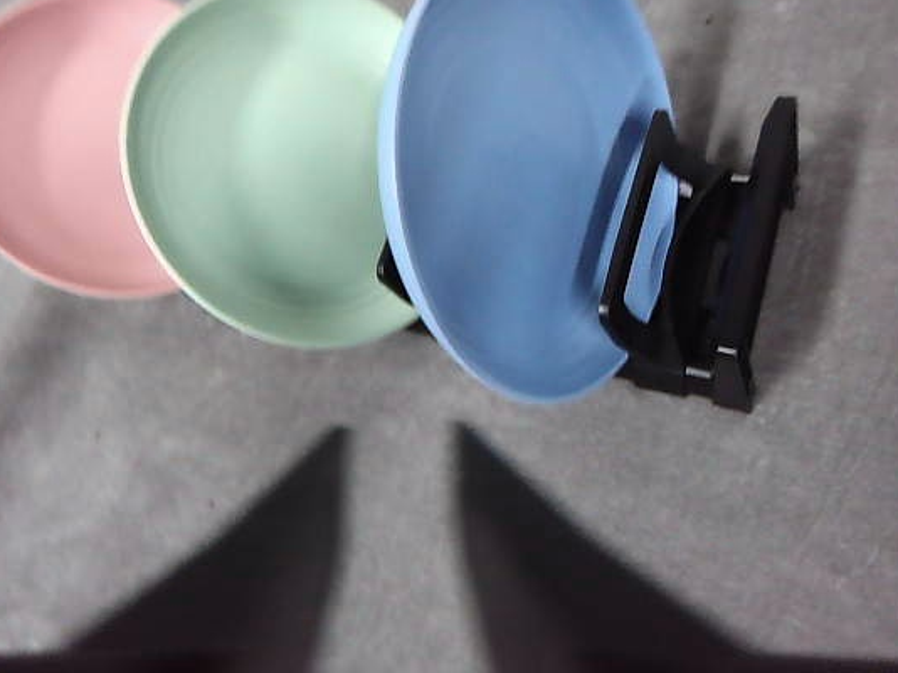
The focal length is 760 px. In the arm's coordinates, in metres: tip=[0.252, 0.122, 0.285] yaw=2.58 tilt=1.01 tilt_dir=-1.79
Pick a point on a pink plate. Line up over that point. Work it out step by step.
Pink plate: pixel (37, 88)
Where the gripper would land: (685, 628)
Error right in the picture ≈ -0.310 m
Error up in the picture ≈ 0.308 m
Picture right, in the arm's axes = (cos(yaw), sin(yaw)) = (cos(2.58), sin(2.58)) = (-0.846, 0.533)
Picture up, in the arm's axes = (-sin(yaw), cos(yaw)) = (-0.533, -0.846)
Move = error right · picture right + error up · picture up = -0.310 · (-0.846, 0.533) + 0.308 · (-0.533, -0.846) = (0.098, -0.426) m
New position = tip + move = (0.252, 0.122) + (0.098, -0.426) = (0.350, -0.304) m
Length of the move = √(0.098² + (-0.426)²) = 0.437 m
Lined up before the move (within 0.02 m)? 0.437 ≥ 0.02, so no
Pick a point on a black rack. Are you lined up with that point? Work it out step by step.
Black rack: pixel (695, 344)
Where the gripper would land: (685, 628)
Error right in the picture ≈ 0.030 m
Error up in the picture ≈ 0.116 m
Picture right, in the arm's axes = (cos(yaw), sin(yaw)) = (cos(2.58), sin(2.58)) = (-0.846, 0.533)
Picture up, in the arm's axes = (-sin(yaw), cos(yaw)) = (-0.533, -0.846)
Move = error right · picture right + error up · picture up = 0.030 · (-0.846, 0.533) + 0.116 · (-0.533, -0.846) = (-0.087, -0.082) m
New position = tip + move = (0.252, 0.122) + (-0.087, -0.082) = (0.165, 0.040) m
Length of the move = √((-0.087)² + (-0.082)²) = 0.120 m
Lined up (within 0.02 m)? 0.120 ≥ 0.02, so no
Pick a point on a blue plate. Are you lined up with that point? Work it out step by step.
Blue plate: pixel (527, 84)
Where the gripper would land: (685, 628)
Error right in the picture ≈ -0.006 m
Error up in the picture ≈ 0.202 m
Picture right, in the arm's axes = (cos(yaw), sin(yaw)) = (cos(2.58), sin(2.58)) = (-0.846, 0.533)
Picture up, in the arm's axes = (-sin(yaw), cos(yaw)) = (-0.533, -0.846)
Move = error right · picture right + error up · picture up = -0.006 · (-0.846, 0.533) + 0.202 · (-0.533, -0.846) = (-0.103, -0.174) m
New position = tip + move = (0.252, 0.122) + (-0.103, -0.174) = (0.149, -0.052) m
Length of the move = √((-0.103)² + (-0.174)²) = 0.202 m
Lined up (within 0.02 m)? 0.202 ≥ 0.02, so no
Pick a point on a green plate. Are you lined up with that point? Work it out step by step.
Green plate: pixel (254, 100)
Where the gripper would land: (685, 628)
Error right in the picture ≈ -0.157 m
Error up in the picture ≈ 0.258 m
Picture right, in the arm's axes = (cos(yaw), sin(yaw)) = (cos(2.58), sin(2.58)) = (-0.846, 0.533)
Picture up, in the arm's axes = (-sin(yaw), cos(yaw)) = (-0.533, -0.846)
Move = error right · picture right + error up · picture up = -0.157 · (-0.846, 0.533) + 0.258 · (-0.533, -0.846) = (-0.005, -0.302) m
New position = tip + move = (0.252, 0.122) + (-0.005, -0.302) = (0.247, -0.180) m
Length of the move = √((-0.005)² + (-0.302)²) = 0.302 m
Lined up (within 0.02 m)? 0.302 ≥ 0.02, so no
